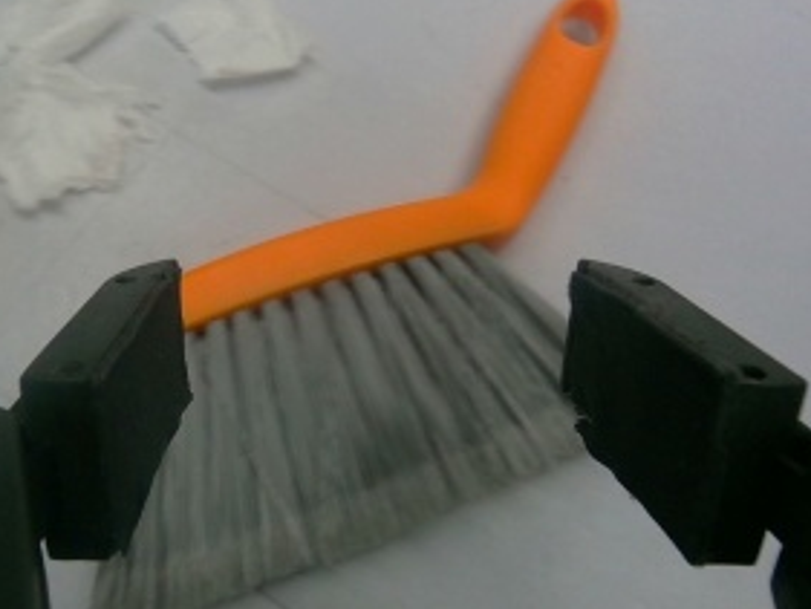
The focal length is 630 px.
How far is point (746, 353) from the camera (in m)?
0.071
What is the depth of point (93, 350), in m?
0.073
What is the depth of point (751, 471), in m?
0.068
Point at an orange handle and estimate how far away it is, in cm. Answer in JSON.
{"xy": [373, 238], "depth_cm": 16.8}
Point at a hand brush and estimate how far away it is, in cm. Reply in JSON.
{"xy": [373, 350], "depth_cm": 15.8}
